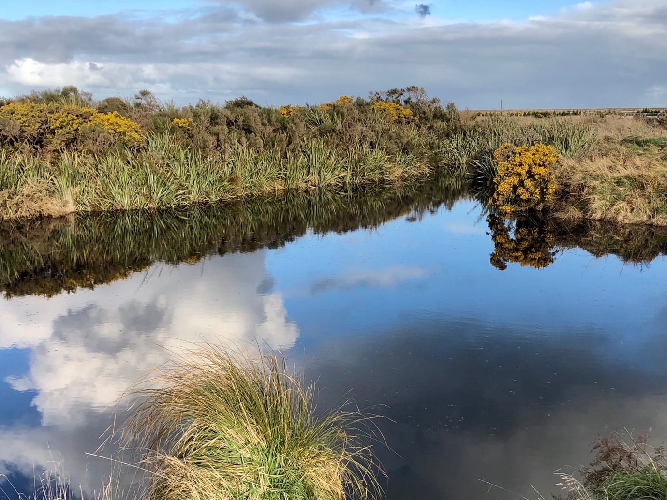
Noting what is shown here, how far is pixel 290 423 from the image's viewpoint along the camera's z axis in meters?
4.41

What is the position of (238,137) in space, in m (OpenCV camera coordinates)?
(-3.04, -3.64, 19.59)

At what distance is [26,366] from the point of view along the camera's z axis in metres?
6.82

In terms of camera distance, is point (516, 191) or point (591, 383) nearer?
point (591, 383)

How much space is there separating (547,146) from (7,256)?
12.9 meters

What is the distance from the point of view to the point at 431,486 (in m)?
4.43

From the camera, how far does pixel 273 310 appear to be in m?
8.39

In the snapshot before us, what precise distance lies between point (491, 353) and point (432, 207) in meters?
11.2

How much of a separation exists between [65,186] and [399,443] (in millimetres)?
12559

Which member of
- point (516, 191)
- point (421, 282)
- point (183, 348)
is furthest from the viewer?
point (516, 191)

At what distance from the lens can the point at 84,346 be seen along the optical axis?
23.7 ft

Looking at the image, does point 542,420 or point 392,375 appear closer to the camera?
point 542,420

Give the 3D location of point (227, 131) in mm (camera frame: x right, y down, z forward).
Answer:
(-3453, -3895, 19897)

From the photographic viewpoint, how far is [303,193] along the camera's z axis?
1936cm

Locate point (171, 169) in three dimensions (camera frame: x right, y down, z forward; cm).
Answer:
(-445, -223, 1679)

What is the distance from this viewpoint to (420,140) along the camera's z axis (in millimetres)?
25348

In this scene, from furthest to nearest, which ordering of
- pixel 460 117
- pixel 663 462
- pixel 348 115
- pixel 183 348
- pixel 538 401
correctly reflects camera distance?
pixel 460 117 > pixel 348 115 > pixel 183 348 > pixel 538 401 > pixel 663 462

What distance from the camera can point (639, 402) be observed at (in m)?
5.40

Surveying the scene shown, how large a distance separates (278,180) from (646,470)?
644 inches

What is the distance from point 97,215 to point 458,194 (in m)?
11.2

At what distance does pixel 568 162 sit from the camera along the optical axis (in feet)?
52.0

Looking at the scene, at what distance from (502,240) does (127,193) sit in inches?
370

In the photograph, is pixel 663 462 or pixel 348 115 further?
pixel 348 115
